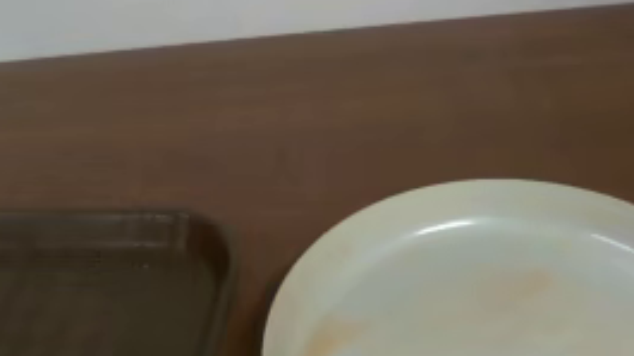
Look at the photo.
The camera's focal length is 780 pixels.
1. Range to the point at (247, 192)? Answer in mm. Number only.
436
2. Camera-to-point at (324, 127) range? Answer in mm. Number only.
486
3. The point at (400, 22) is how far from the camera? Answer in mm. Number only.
611
